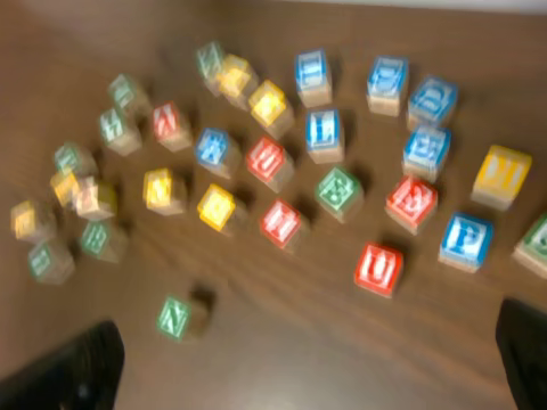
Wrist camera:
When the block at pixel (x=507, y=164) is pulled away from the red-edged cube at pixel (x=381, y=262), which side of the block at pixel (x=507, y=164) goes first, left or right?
right
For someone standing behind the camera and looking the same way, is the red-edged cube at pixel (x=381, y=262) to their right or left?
right
